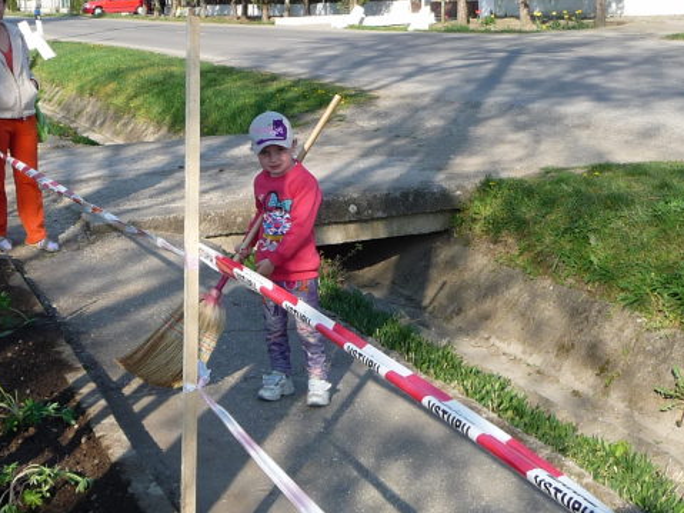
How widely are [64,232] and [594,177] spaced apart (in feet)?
12.2

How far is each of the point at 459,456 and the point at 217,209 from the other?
11.3 ft

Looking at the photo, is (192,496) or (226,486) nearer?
(192,496)

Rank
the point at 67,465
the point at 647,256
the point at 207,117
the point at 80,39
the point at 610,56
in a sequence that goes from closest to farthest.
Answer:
1. the point at 67,465
2. the point at 647,256
3. the point at 207,117
4. the point at 610,56
5. the point at 80,39

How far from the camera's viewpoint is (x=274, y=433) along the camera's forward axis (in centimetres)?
439

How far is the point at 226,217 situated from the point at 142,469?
353 centimetres

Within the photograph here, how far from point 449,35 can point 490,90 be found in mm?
12895

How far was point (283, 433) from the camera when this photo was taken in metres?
4.39

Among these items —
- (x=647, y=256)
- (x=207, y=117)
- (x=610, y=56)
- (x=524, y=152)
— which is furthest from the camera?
(x=610, y=56)

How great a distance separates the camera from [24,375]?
4.62 m

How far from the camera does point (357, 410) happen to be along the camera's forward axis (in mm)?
4644

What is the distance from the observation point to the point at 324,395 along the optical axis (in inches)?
182

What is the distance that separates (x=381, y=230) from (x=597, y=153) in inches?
83.0

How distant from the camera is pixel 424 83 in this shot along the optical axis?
13661mm

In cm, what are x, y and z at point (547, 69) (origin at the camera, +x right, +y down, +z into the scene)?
(283, -258, 1455)

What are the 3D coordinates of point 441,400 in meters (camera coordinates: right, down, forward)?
(0.21, 0.30, 2.20)

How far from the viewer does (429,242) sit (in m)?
7.88

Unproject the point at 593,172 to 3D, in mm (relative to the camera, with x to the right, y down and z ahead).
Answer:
(1798, -605, 7582)

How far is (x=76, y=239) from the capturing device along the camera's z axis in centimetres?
716

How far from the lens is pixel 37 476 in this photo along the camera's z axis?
140 inches

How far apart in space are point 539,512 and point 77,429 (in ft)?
5.84

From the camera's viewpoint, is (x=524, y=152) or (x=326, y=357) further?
(x=524, y=152)
